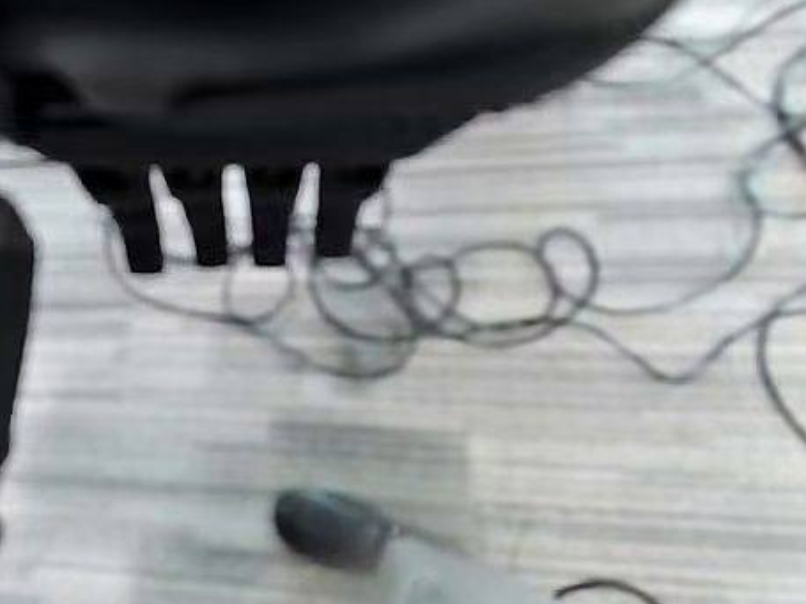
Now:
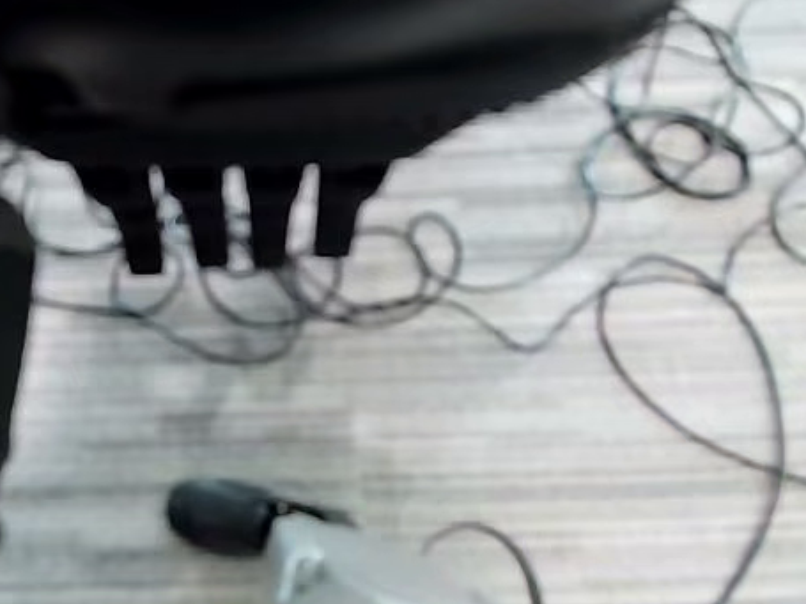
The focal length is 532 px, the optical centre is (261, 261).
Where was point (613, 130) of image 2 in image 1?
[780, 138]
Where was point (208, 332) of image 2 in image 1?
[317, 343]
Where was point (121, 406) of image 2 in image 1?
[232, 409]
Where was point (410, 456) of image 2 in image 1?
[532, 486]
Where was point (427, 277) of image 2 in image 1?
[558, 296]
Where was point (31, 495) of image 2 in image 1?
[147, 488]
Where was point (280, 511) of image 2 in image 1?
[393, 532]
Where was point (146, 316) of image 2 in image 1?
[255, 324]
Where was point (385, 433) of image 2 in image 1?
[505, 459]
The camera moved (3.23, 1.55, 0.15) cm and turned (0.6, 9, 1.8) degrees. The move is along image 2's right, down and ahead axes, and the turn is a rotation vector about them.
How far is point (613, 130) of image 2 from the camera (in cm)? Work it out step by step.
Same point in image 1: (780, 138)
Lens distortion: too large to triangulate
Estimated depth ≈ 63.4 cm
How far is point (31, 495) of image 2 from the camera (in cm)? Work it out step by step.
Same point in image 1: (147, 488)
Lens distortion: small
With the camera's turn undone = (147, 488) rotated by (-0.6, -9, -1.8) degrees = (63, 511)
Disparity in x = 63 − 31 = 32 px
Pixels from centre = 63 − 261 = -198 px
Depth = (focal length × move right − pixels from centre × move ahead) / disparity = (532 × 3.23 − (-198) × 0.15) / 32 = (1718.36 − (-29.7)) / 32 = 1748.06 / 32 = 54.6 cm
